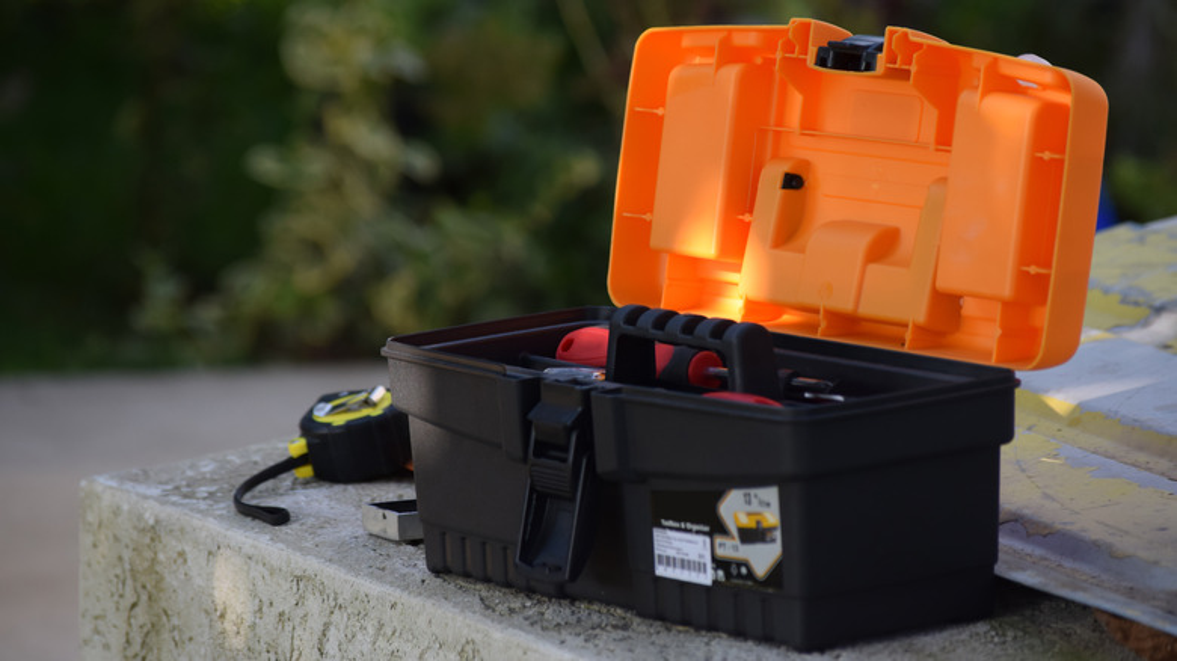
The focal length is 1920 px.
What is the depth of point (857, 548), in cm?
88.0
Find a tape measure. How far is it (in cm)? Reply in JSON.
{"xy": [338, 447], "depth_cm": 116.3}
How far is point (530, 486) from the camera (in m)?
0.93
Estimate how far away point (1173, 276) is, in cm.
128.4
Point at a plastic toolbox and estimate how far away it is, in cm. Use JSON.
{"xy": [800, 340], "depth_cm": 102.9}
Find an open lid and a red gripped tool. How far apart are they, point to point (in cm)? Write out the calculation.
Open lid: pixel (862, 187), depth: about 109.7 cm
Red gripped tool: pixel (697, 368), depth: about 98.9 cm
Offset across the image: about 14.2 cm
Depth offset = 109.7 - 98.9 = 10.8 cm
Total distance = sqrt(offset across the image^2 + depth offset^2) = sqrt(14.2^2 + 10.8^2) = 17.8 cm
